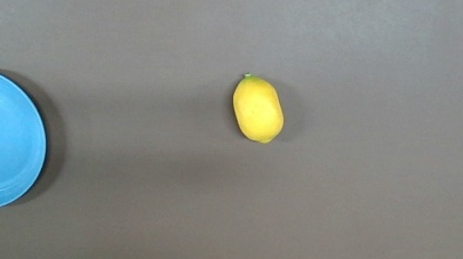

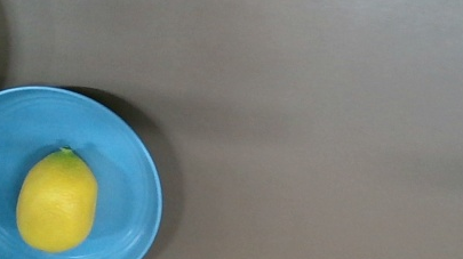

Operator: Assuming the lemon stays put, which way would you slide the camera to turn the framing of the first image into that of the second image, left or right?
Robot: right
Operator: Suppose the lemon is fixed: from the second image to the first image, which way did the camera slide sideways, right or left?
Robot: left
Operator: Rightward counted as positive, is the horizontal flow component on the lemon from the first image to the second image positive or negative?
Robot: negative
